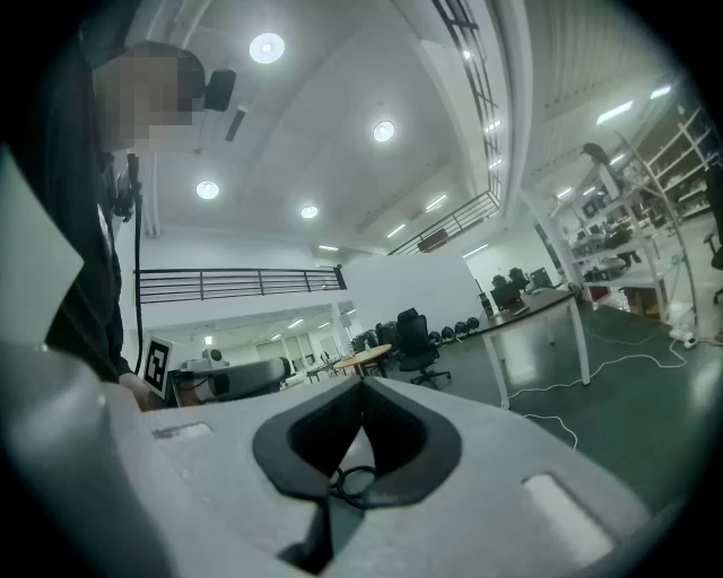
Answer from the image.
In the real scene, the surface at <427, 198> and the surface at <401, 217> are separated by 1.62 m, point to point.
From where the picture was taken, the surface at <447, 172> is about 6.02 m away.
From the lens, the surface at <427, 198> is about 7.44 m away.
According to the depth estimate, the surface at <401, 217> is 8.34 m from the camera.
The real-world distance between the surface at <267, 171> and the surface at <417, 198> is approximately 6.37 m.
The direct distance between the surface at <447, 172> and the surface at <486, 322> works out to 7.55 m.
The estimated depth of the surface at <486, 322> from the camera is 1.35 m.
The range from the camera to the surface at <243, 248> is 4.63 m.
